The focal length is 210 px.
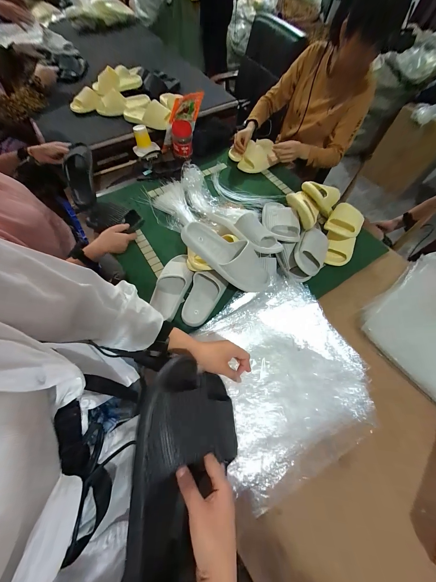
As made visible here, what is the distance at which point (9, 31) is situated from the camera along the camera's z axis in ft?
3.425

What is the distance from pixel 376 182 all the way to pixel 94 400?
2.141 metres

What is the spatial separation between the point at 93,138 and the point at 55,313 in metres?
1.032

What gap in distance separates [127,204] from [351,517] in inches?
45.50

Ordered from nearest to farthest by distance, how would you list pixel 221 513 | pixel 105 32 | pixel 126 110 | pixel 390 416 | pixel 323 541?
pixel 221 513, pixel 323 541, pixel 390 416, pixel 126 110, pixel 105 32

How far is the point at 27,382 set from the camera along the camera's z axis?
0.626 feet

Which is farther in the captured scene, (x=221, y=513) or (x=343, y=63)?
(x=343, y=63)

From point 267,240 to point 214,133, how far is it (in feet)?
2.245

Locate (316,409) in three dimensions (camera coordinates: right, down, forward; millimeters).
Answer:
(228, 276, 486)

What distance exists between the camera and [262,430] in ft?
1.533

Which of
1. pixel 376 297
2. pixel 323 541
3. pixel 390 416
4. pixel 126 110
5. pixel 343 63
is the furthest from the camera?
pixel 126 110

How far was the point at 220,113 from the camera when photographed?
0.954 meters

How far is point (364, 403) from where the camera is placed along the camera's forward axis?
1.601 feet

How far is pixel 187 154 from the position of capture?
924 millimetres

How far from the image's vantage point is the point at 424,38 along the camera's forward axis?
1379 millimetres

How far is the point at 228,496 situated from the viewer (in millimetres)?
271

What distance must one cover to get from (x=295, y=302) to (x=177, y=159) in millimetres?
800

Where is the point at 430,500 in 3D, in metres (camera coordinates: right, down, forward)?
(0.473, 0.466, 0.467)

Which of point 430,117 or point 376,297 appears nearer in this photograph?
point 376,297

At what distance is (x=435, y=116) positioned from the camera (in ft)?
4.389

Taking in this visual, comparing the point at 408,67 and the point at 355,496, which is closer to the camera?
the point at 355,496

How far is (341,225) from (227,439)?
67.3cm

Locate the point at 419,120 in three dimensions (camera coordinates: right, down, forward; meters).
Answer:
(1.331, -1.125, 1.384)
